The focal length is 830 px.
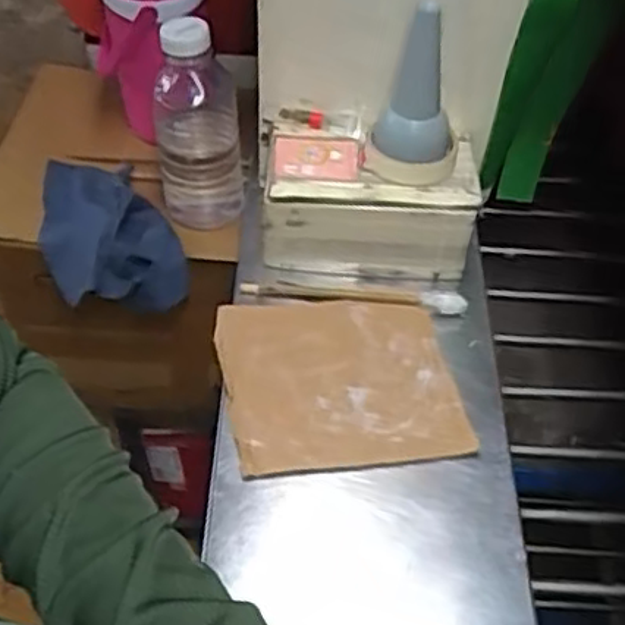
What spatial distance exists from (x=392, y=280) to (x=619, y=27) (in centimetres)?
29.7

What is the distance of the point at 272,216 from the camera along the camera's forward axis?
2.510ft

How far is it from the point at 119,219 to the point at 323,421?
0.43 m

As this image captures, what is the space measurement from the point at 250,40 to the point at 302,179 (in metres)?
0.41

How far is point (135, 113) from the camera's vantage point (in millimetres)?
1071

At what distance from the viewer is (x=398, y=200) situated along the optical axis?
0.76 m

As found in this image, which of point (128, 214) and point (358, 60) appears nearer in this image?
point (358, 60)

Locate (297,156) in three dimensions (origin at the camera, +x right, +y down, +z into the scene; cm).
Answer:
(-1.5, -15.0, 81.1)

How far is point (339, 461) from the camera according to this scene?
2.153 feet

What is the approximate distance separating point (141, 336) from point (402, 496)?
1.756 feet

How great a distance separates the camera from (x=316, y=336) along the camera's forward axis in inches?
29.47

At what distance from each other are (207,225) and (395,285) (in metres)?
0.30

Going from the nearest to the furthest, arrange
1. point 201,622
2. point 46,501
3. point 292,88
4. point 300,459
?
point 201,622 < point 46,501 < point 300,459 < point 292,88

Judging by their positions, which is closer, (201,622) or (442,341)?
(201,622)

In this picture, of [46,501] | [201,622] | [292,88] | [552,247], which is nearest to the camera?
[201,622]

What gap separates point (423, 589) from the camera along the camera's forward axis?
1.970ft

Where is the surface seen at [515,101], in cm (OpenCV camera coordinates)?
(20.3, -21.0, 84.4)

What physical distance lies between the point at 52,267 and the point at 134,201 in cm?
12.7

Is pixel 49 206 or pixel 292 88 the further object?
pixel 49 206

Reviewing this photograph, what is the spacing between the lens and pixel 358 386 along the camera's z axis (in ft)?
2.31

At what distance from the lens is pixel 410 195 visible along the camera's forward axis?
76.2cm

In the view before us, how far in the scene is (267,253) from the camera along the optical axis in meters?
0.80

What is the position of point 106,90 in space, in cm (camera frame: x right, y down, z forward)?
(-26.5, -28.5, 108.6)
